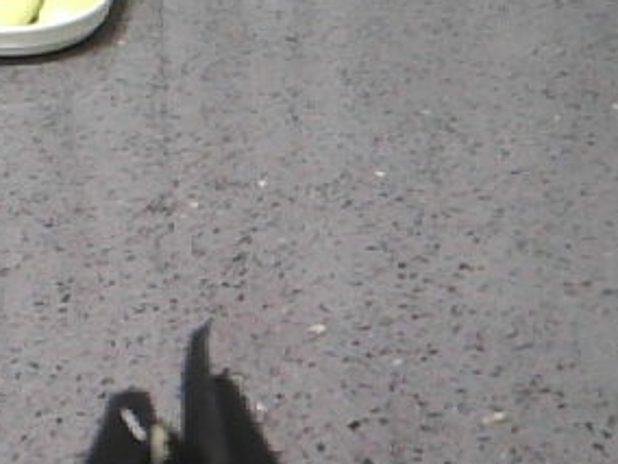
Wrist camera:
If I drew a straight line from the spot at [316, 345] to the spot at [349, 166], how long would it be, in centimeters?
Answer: 8.7 cm
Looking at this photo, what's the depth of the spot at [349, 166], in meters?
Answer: 0.325 m
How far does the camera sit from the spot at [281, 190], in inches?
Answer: 12.3 in
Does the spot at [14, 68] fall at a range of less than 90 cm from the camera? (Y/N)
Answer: Y
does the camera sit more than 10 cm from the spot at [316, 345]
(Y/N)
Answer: Y
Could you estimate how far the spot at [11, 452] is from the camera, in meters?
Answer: 0.219 m
